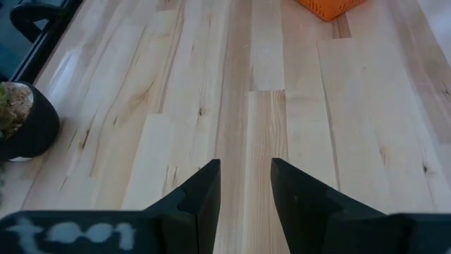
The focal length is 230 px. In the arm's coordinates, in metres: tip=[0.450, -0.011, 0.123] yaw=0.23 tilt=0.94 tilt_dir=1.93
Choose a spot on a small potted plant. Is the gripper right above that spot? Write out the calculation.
Small potted plant: at (29, 116)
Going straight down, the gripper lands at: (261, 221)
Error right in the image ≈ -0.252 m
Error up in the image ≈ 0.108 m
Image right, in the arm's axes = (cos(yaw), sin(yaw)) = (cos(0.23), sin(0.23)) = (0.974, 0.228)
Image up, in the arm's axes = (-sin(yaw), cos(yaw)) = (-0.228, 0.974)
Move = error right × image right + error up × image up = -0.252 × (0.974, 0.228) + 0.108 × (-0.228, 0.974) = (-0.270, 0.048) m
Goal = tip + move = (0.450, -0.011) + (-0.270, 0.048) = (0.180, 0.037) m
Distance to move = √((-0.270)² + 0.048²) = 0.274 m
Lined up (within 0.02 m)? 0.274 ≥ 0.02, so no
